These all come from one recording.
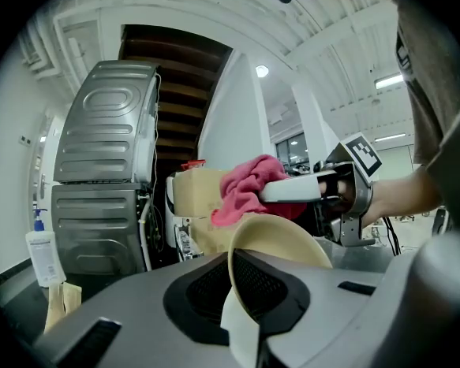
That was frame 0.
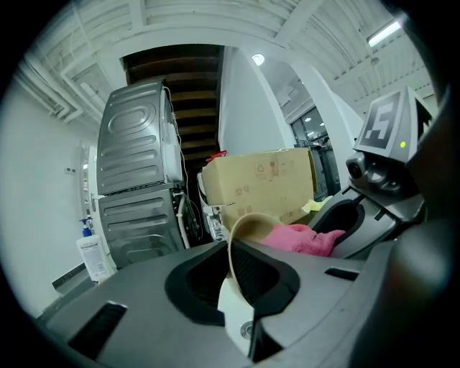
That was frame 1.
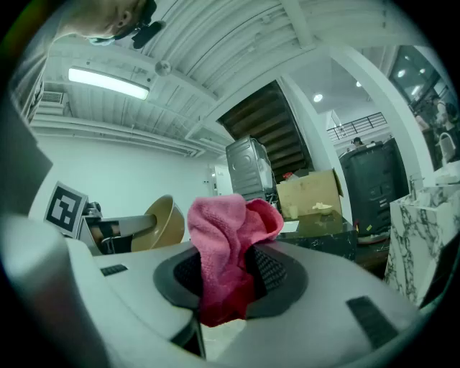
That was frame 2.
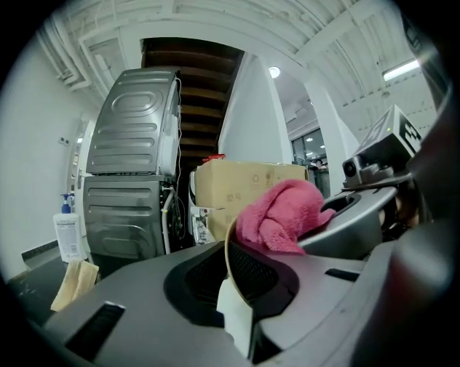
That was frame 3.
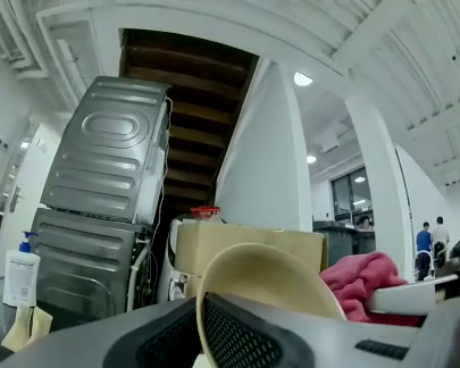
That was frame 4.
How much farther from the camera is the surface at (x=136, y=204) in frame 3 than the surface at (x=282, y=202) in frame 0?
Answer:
322 mm
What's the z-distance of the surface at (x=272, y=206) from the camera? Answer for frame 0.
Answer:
around 145 mm
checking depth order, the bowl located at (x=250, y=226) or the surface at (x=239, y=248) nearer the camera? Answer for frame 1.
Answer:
the surface at (x=239, y=248)
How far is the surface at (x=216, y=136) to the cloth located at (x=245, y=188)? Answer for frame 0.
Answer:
around 1607 mm
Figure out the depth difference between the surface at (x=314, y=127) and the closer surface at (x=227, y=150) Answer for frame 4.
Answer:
around 1463 mm
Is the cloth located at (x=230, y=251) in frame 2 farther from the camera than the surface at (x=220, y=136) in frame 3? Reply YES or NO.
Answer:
NO
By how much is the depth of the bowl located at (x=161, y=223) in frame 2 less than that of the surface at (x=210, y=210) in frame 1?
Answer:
93 mm
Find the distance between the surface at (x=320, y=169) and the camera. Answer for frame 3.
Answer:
around 1208 mm
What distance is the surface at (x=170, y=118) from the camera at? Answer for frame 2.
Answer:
around 1858 mm
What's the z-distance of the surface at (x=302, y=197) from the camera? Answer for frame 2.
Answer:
around 855 mm
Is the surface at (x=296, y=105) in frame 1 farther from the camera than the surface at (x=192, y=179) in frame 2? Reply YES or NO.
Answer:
YES
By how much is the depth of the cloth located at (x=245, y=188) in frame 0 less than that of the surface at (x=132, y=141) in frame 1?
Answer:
339 mm
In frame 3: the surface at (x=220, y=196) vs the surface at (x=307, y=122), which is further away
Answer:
the surface at (x=307, y=122)
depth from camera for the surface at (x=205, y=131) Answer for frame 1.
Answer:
around 1700 mm
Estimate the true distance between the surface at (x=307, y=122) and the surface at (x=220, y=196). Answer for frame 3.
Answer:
around 5429 mm
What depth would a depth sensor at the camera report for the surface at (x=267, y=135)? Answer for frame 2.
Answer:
around 2164 mm
